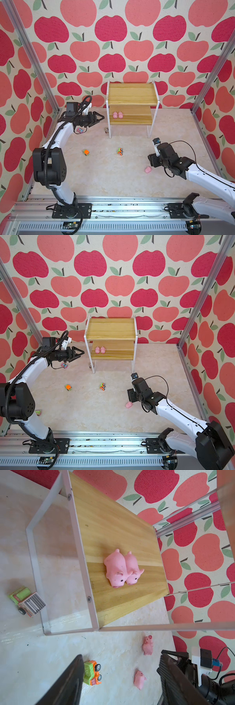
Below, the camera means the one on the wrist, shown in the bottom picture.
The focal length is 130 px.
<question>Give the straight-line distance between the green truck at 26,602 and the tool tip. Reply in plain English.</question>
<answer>198 mm from the fingertips.</answer>
